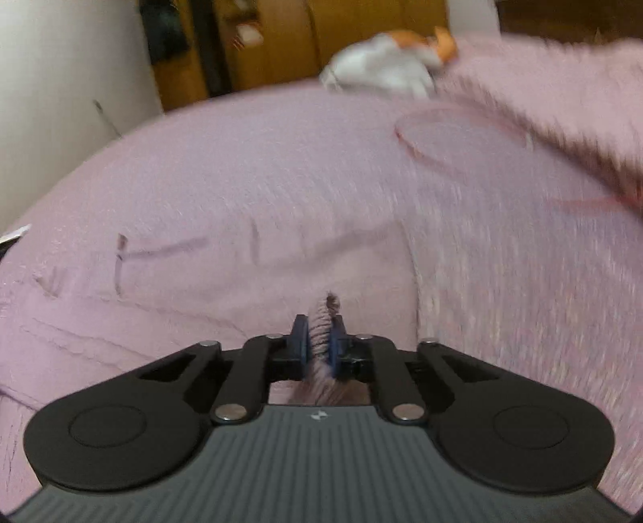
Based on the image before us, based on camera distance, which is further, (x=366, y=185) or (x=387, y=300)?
(x=366, y=185)

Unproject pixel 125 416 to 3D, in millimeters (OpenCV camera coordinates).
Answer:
(-41, 35, 46)

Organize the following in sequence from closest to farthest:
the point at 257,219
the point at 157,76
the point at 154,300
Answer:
the point at 154,300
the point at 257,219
the point at 157,76

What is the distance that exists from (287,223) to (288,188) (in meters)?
0.080

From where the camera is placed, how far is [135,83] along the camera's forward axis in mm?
2388

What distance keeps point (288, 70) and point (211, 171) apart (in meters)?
2.330

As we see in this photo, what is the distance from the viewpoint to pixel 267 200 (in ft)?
1.102

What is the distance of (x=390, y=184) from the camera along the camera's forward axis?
326mm

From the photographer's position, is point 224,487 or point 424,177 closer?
point 224,487

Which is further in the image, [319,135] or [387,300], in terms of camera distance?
[319,135]

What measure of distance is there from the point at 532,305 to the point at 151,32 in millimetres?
3372

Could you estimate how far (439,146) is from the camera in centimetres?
40.1

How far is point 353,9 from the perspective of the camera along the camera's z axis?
192.0cm

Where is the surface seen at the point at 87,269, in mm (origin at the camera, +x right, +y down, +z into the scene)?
(-281, 22, 281)

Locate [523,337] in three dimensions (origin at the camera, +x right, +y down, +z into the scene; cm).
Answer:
(13.0, 5.6, 15.6)

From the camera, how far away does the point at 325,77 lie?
1.055m

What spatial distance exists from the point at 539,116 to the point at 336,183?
1.362ft

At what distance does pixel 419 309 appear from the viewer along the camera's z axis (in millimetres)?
192

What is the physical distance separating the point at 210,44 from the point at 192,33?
29.5 centimetres

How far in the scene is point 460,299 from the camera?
19.1cm

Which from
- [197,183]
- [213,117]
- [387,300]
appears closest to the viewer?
[387,300]

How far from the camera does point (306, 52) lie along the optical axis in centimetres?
216.9

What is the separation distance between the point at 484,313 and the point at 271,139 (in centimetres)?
47.8
